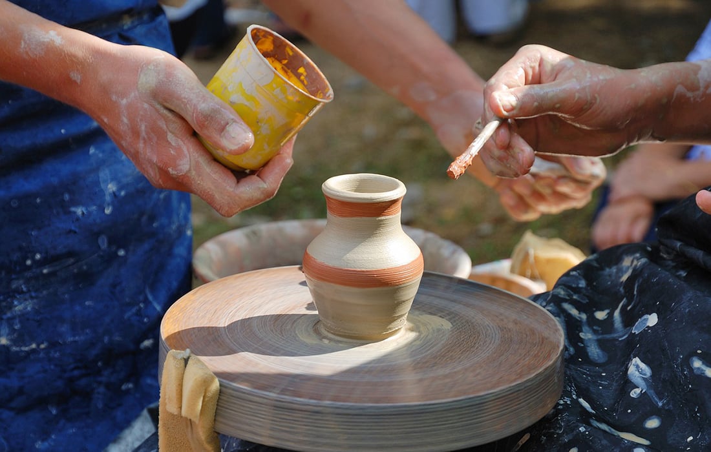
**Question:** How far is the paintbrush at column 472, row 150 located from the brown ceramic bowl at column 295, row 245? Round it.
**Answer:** roughly 40 cm

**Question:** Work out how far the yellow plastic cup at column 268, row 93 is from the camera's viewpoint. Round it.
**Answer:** roughly 82 cm

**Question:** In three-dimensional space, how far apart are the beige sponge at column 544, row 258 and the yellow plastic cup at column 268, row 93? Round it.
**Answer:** roughly 49 cm

